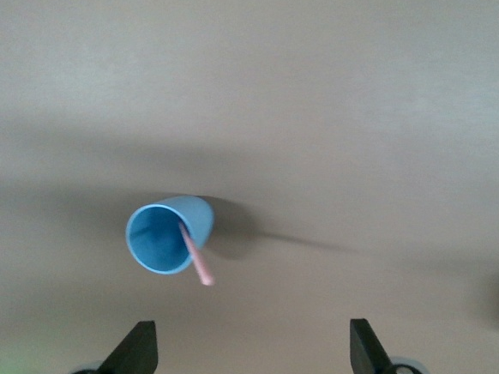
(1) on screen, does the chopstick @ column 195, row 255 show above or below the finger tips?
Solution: above
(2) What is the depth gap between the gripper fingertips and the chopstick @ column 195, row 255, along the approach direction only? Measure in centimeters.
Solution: 17.6 cm
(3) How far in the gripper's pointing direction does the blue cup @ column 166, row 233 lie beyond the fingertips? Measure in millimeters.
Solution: 272 mm
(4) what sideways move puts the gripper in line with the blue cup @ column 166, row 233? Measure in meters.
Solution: 0.130 m to the left
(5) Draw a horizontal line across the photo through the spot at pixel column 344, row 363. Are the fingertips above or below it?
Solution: above
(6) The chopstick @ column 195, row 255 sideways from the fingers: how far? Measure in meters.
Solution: 0.070 m to the left
